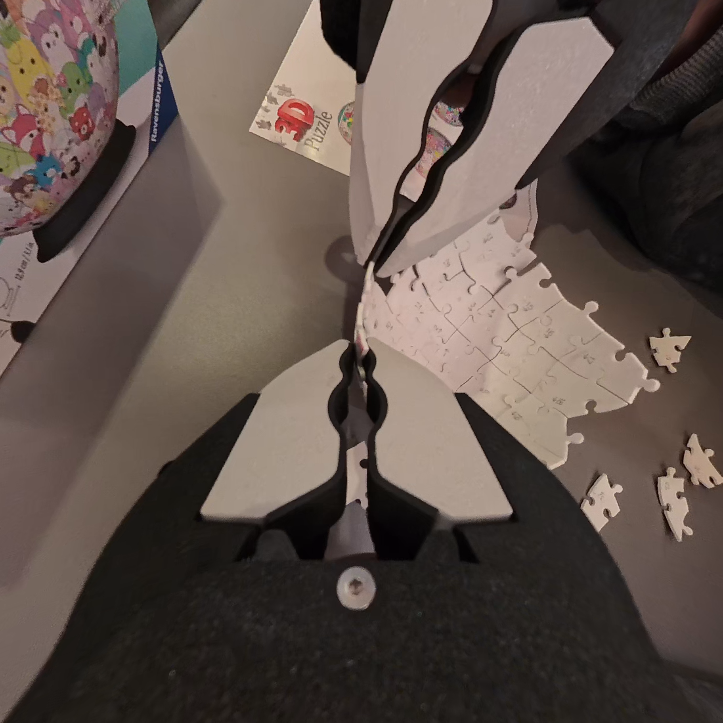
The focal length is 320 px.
Operator: Find how much deeper point (5, 419) is than point (394, 620) in this image.
Robot: 9.6 cm
Operator: In three-dimensional space, how far apart are point (134, 167) and point (25, 686)?
Robot: 23.9 cm
Operator: What depth would a depth sensor at the camera report for point (134, 167)?
Robot: 17.6 cm
Operator: Along the viewing direction, how far away is point (321, 454)?
Robot: 7.5 cm
Operator: Need the farther of point (120, 155) and point (335, 391) from the camera.
Robot: point (120, 155)
Operator: Give an estimate of the distance between point (321, 454) and point (394, 620).
Robot: 3.7 cm
Operator: how far away is point (335, 391) from point (120, 155)
Robot: 17.3 cm
Operator: If I'm looking through this camera, how far away is point (25, 686)?
Robot: 12.3 cm
